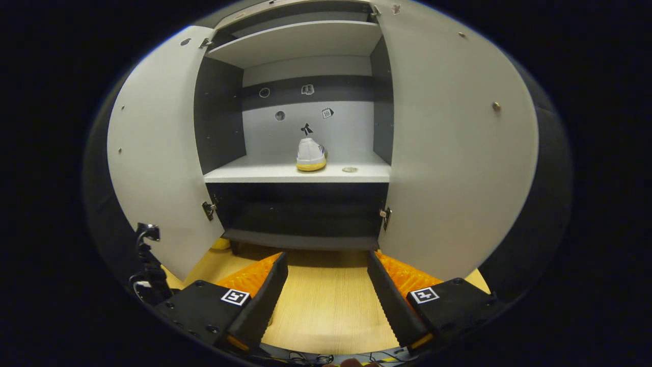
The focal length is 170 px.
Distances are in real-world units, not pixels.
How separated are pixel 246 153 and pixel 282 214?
316 millimetres

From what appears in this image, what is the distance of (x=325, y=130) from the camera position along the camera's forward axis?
0.543 m

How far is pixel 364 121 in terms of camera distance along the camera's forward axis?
20.53 inches

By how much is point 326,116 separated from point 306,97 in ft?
0.359

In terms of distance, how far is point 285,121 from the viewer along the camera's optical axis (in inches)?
20.75

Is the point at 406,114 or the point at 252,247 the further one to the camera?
the point at 252,247

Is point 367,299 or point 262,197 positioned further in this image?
point 262,197

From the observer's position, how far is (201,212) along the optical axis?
12.57 inches

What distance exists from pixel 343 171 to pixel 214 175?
325mm

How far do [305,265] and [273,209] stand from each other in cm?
23.7

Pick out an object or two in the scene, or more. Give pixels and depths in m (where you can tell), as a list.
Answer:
- shoe cabinet (300,173): 0.315 m
- cable (140,237)

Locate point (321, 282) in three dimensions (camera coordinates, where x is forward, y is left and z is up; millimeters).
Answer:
(368, 15, -289)

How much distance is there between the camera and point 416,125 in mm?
196

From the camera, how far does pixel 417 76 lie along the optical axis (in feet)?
0.502

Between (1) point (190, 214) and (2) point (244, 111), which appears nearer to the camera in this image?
(1) point (190, 214)

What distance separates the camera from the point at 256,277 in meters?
0.091

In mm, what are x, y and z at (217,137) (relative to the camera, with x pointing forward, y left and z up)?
(387, 332, 171)

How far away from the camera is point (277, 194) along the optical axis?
622 millimetres
